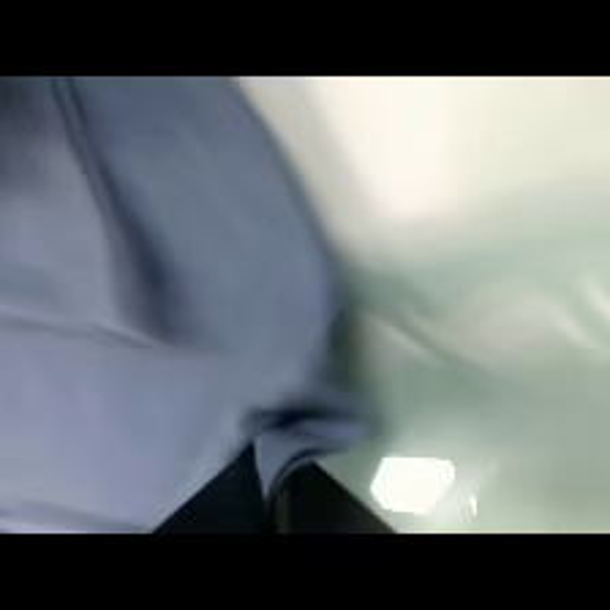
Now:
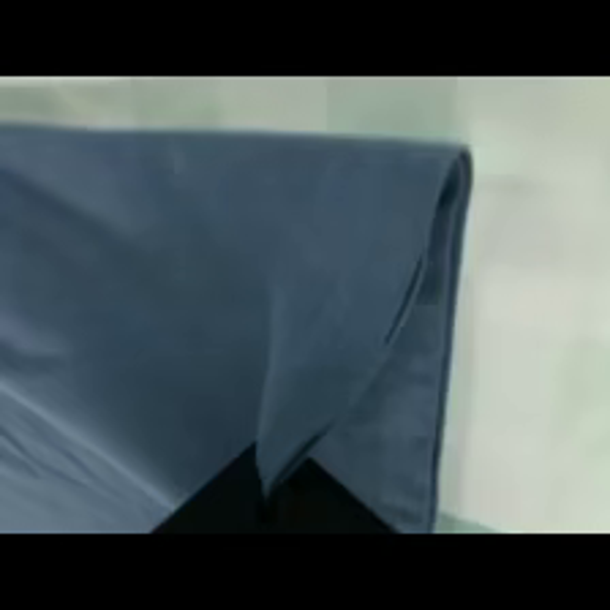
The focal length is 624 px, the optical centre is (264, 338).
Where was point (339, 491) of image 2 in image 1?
on the gripper
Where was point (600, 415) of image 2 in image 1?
out of view
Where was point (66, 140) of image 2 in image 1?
out of view
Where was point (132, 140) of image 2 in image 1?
out of view
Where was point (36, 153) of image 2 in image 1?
out of view
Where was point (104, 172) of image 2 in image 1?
out of view
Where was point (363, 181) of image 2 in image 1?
out of view
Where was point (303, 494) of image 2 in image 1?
on the gripper
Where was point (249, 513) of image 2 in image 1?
on the gripper
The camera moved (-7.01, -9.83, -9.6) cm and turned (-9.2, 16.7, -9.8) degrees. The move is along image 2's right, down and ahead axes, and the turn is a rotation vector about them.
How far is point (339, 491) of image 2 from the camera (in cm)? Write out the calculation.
Match in image 1: it moves with the camera, so can't triangulate
Depth by eye: about 15.4 cm
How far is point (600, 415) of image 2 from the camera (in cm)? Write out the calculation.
Match in image 1: out of view, so can't triangulate
Depth by eye: about 19.2 cm
